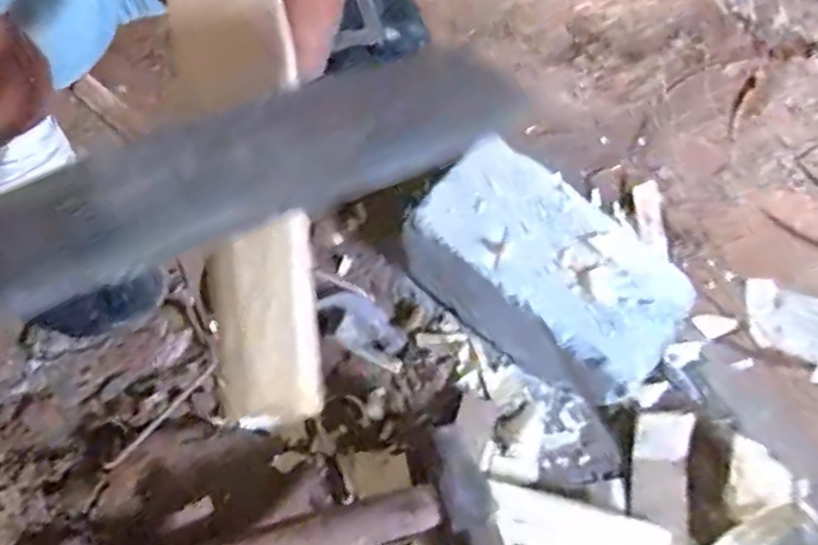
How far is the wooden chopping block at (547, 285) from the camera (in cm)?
52.2
